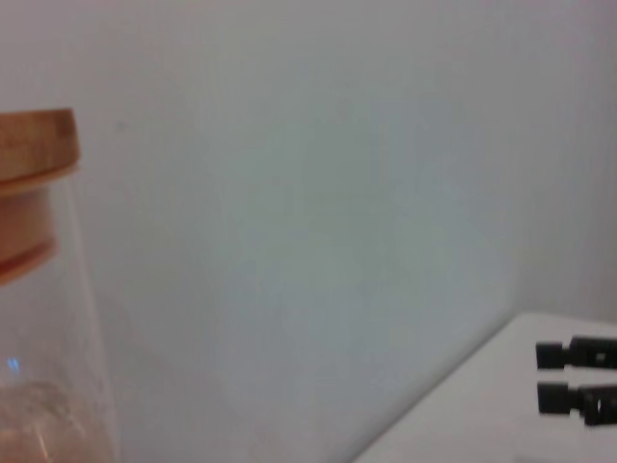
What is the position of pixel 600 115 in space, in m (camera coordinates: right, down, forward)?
(0.449, -0.180, 0.893)

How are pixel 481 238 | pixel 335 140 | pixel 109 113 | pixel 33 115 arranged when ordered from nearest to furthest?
1. pixel 33 115
2. pixel 109 113
3. pixel 335 140
4. pixel 481 238

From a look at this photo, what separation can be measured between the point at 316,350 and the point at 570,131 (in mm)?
547

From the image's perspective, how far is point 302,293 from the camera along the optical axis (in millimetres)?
458

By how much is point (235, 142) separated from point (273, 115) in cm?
3.8

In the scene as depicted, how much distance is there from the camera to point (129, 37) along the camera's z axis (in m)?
0.31

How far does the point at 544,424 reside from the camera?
58.3cm

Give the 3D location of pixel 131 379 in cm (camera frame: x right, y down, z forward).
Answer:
(-10.1, 8.6, 35.0)

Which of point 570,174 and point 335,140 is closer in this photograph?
point 335,140

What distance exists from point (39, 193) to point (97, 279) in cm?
21.9

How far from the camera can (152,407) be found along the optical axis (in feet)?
1.19

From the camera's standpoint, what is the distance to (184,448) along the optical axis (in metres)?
0.39

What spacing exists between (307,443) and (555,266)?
52.7 centimetres

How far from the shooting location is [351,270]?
1.649 ft

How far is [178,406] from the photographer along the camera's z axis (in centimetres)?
37.8

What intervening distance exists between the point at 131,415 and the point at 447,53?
16.80 inches

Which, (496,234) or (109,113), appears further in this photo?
(496,234)

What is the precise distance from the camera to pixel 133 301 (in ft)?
1.13

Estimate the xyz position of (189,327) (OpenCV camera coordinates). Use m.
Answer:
(-0.072, 0.060, 0.378)

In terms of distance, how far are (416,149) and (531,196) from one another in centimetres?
27.7

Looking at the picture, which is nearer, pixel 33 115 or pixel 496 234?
pixel 33 115

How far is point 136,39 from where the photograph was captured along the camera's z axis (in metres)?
0.32

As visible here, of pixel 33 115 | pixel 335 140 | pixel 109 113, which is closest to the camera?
pixel 33 115
